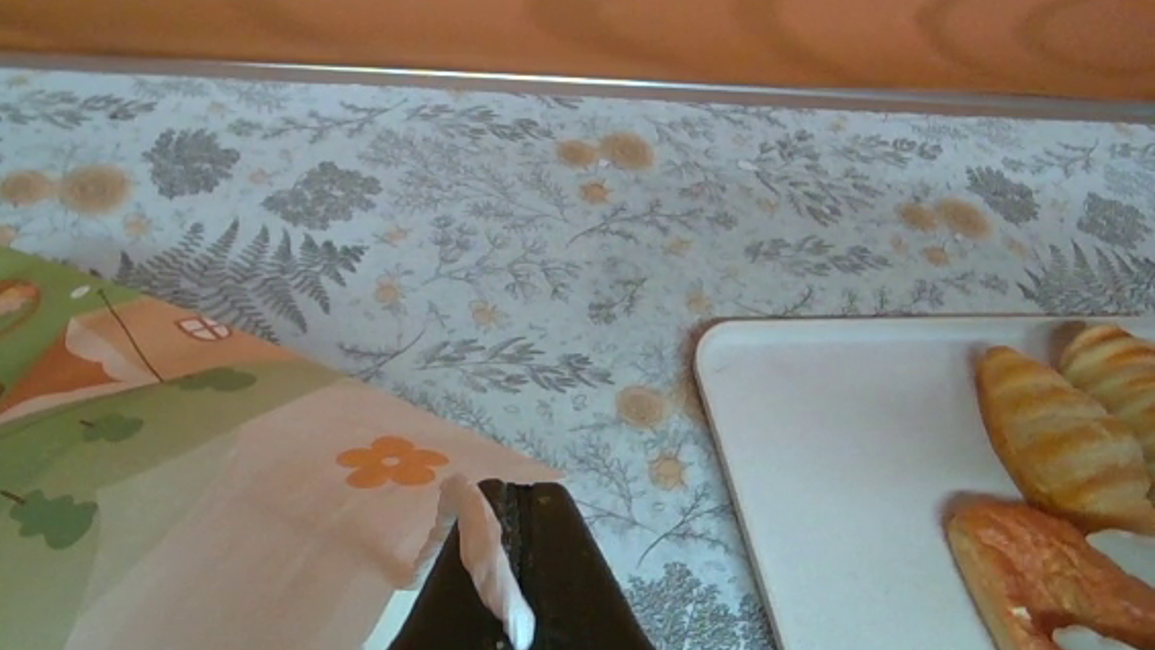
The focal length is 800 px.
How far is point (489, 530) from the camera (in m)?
0.08
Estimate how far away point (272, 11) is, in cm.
58.1
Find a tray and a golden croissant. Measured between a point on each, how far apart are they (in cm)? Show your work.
Tray: at (843, 420), depth ≈ 45.9 cm
Golden croissant: at (1070, 456), depth ≈ 42.1 cm
Offset across the image ≈ 10.7 cm
Depth offset = 45.9 − 42.1 = 3.8 cm
Total distance = √(offset across the image² + depth offset²) = √(10.7² + 3.8²) = 11.4 cm
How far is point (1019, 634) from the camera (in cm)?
38.0
